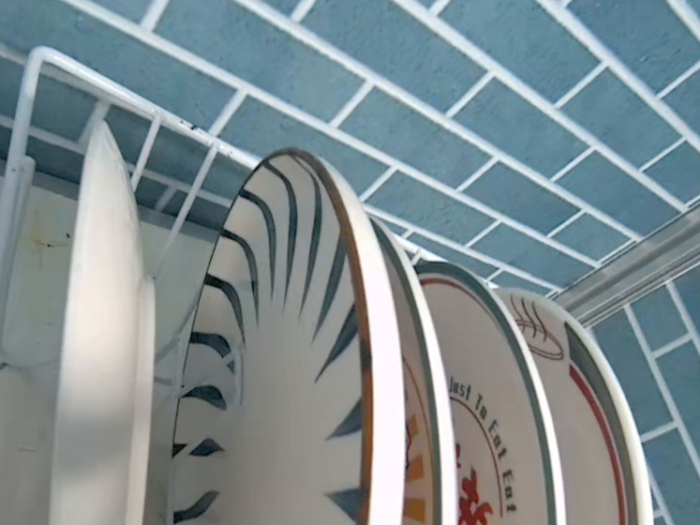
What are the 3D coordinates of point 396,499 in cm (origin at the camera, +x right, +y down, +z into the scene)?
(1.0, 4.8, 13.2)

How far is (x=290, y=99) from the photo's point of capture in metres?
0.39

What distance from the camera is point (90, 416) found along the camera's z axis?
0.13 metres

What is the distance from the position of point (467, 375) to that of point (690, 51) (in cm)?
31.0

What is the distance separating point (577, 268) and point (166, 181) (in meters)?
0.41

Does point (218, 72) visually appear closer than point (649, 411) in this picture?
Yes

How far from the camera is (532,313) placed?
28.4 centimetres

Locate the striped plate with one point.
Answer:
[282,424]

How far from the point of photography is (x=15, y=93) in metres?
0.34

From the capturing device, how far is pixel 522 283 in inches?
25.19

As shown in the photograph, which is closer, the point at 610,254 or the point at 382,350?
the point at 382,350

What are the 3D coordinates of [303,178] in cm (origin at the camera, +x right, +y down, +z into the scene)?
(-1.5, -2.2, 20.1)

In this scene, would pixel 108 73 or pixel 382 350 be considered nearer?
pixel 382 350

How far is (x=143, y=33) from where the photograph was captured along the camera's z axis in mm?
337

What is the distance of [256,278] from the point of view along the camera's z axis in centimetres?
23.8

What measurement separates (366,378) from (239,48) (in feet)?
0.85

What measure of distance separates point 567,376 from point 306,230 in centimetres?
13.0

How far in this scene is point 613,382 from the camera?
24.2cm
